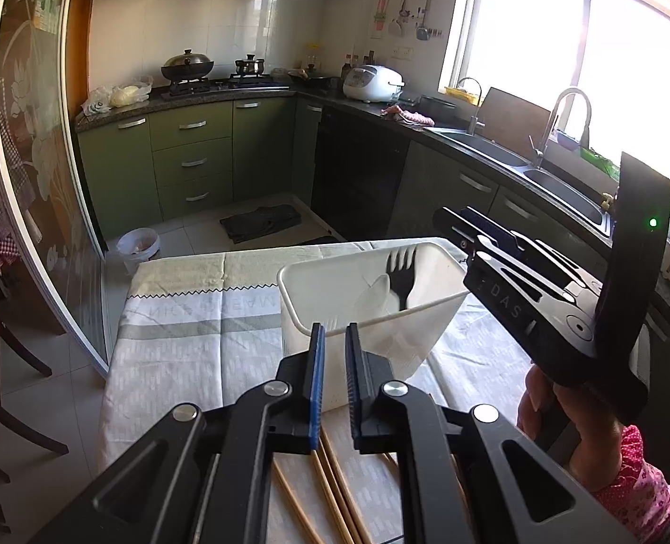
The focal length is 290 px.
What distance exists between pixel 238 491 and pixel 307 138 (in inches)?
67.47

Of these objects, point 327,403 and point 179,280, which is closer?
point 327,403

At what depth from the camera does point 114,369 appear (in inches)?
9.97

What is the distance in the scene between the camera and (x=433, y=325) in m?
0.22

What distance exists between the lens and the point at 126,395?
9.35 inches

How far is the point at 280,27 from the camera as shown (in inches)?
60.36

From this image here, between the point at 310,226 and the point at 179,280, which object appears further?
the point at 310,226

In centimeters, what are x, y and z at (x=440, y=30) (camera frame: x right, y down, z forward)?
(59.6, -134.4, 113.1)

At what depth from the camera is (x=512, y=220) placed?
78.6cm

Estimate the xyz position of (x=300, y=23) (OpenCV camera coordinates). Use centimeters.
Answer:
(-25.7, -185.5, 158.6)

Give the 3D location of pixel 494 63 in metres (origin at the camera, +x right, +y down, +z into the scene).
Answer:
(0.859, -1.102, 1.081)

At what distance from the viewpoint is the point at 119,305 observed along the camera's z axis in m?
1.11

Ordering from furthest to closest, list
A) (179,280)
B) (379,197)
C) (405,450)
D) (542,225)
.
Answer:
1. (379,197)
2. (542,225)
3. (179,280)
4. (405,450)

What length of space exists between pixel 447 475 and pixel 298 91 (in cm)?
178.8

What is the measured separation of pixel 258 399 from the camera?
74 millimetres

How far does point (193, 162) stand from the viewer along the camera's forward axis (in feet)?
4.56

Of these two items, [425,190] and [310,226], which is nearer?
[425,190]

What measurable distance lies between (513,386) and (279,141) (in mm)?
1719

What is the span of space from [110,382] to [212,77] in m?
1.97

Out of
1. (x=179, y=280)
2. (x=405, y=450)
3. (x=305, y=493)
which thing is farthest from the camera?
(x=179, y=280)

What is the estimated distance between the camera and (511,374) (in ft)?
1.07

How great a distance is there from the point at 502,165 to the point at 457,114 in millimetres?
666

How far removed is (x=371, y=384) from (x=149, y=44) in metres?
2.11
